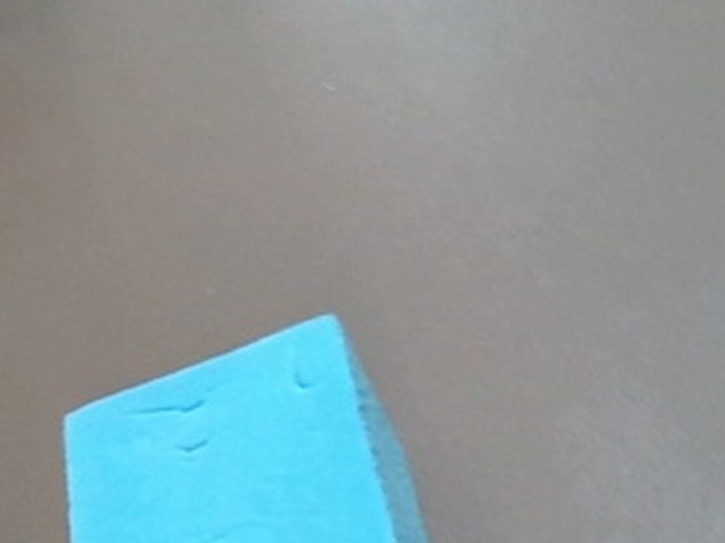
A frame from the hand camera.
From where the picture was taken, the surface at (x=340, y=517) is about 0.185 meters away.
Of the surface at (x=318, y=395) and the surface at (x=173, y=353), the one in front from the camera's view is the surface at (x=318, y=395).
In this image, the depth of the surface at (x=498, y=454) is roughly 0.252 meters.
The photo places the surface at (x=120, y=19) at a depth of 0.422 meters.
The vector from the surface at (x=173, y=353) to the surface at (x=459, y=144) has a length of 0.108 meters.
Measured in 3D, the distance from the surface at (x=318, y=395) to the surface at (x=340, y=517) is 0.028 meters.
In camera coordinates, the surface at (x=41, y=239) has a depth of 0.352 meters.
